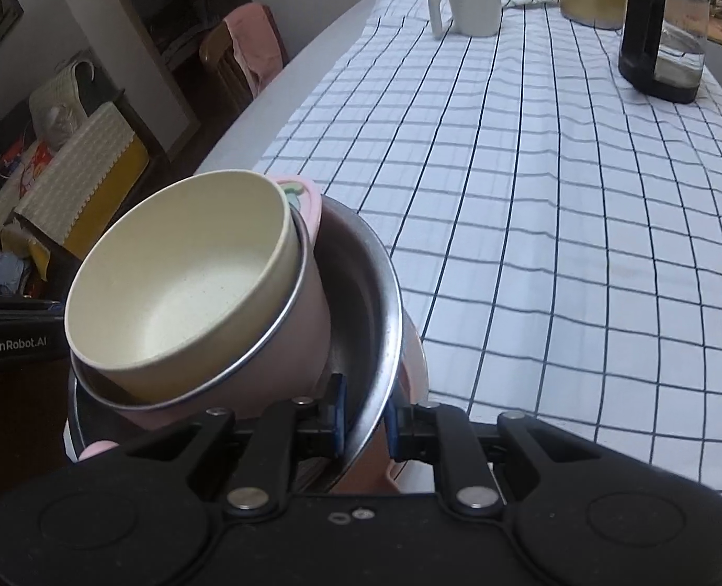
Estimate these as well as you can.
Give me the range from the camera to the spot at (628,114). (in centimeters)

Roughly 36.4 centimeters from the viewpoint.

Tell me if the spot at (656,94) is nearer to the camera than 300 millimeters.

no

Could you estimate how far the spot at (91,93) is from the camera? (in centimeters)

That's 140.8 centimeters.

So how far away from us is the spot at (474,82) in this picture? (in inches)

That's 17.9 inches.

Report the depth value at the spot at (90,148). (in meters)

It's roughly 1.396 meters from the lens.

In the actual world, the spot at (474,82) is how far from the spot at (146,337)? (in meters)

Just about 0.494 meters.

